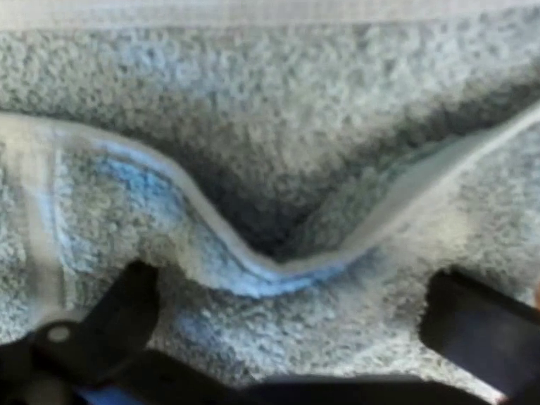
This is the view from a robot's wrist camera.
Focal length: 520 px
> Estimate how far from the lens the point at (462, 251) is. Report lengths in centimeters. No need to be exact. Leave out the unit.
13
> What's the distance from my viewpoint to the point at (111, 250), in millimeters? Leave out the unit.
131
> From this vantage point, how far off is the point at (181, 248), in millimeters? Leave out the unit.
128
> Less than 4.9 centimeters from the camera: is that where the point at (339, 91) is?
No.
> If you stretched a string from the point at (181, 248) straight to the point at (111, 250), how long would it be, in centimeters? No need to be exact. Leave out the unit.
2
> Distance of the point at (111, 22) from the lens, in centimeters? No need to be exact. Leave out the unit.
10
